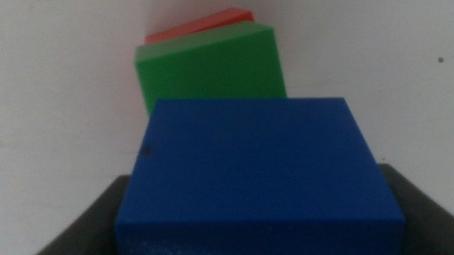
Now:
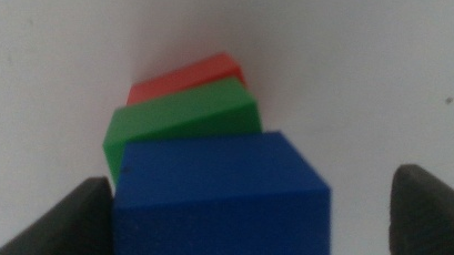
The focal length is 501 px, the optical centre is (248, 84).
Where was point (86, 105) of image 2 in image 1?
[102, 53]
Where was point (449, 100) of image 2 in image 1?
[441, 59]
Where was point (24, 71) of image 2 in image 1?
[45, 18]
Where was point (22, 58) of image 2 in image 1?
[43, 5]
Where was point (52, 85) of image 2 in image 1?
[71, 33]
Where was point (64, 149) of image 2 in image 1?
[81, 94]
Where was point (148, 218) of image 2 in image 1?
moved
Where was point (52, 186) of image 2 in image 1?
[69, 130]
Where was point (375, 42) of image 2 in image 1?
[374, 3]
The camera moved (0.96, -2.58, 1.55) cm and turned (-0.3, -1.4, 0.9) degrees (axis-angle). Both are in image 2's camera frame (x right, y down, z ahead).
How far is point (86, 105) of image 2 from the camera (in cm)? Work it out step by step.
Same point in image 1: (102, 53)
Lens distortion: small
Without the rotation = (102, 53) rotated by (0.3, 1.4, -0.9) degrees = (115, 53)
Parallax in y = 53 - 105 = -52 px
Pixels from centre = 53 - 84 = -31 px
Depth = (focal length * move down - pixels from centre * move ahead) / parallax = (501 * (-2.58) - (-31) * 1.55) / (-52) = (-1292.58 - (-48.05)) / (-52) = -1244.53 / (-52) = 23.9 cm
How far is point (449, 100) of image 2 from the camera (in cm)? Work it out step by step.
Same point in image 1: (441, 59)
Lens distortion: small
Without the rotation = (441, 59) rotated by (0.3, 1.4, -0.9) degrees = (455, 53)
Parallax in y = 53 - 100 = -47 px
Pixels from centre = 53 - 84 = -31 px
Depth = (focal length * move down - pixels from centre * move ahead) / parallax = (501 * (-2.58) - (-31) * 1.55) / (-47) = (-1292.58 - (-48.05)) / (-47) = -1244.53 / (-47) = 26.5 cm
